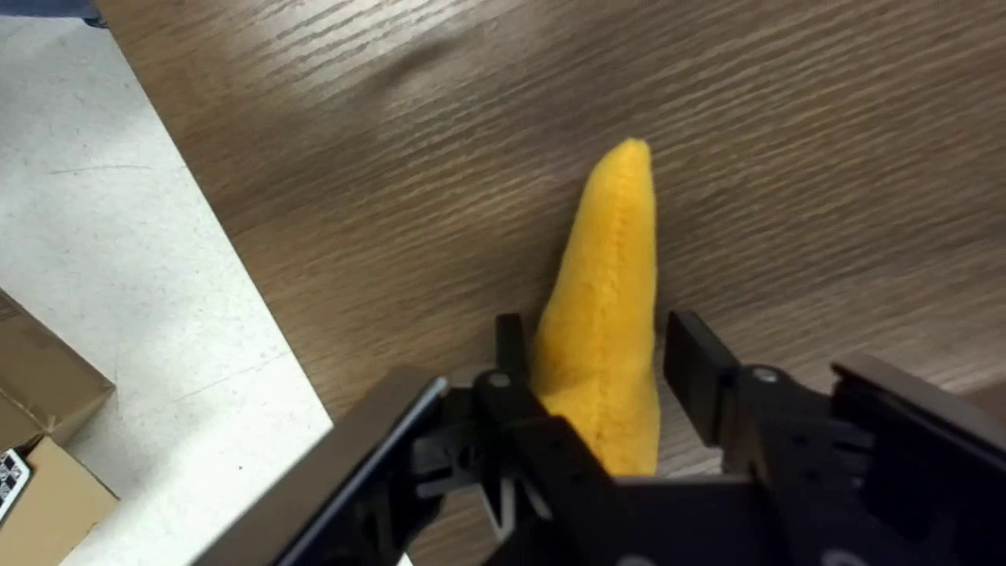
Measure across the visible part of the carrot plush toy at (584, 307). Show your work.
Physical size: about 2.9 cm
Edge pixels: (546, 309), (654, 306)
Size in the image = sqrt((654 - 546)^2 + (309 - 306)^2) = 108 px
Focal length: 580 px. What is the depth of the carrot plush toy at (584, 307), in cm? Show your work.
Distance from the camera = focal length * physical size / size in the image = 580 * 2.9 / 108 = 15.6 cm
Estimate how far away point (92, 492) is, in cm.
86.3
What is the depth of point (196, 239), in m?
0.90
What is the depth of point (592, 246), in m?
0.16
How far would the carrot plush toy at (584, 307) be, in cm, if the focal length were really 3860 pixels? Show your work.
Distance from the camera = focal length * physical size / size in the image = 3860 * 2.9 / 108 = 103.6 cm
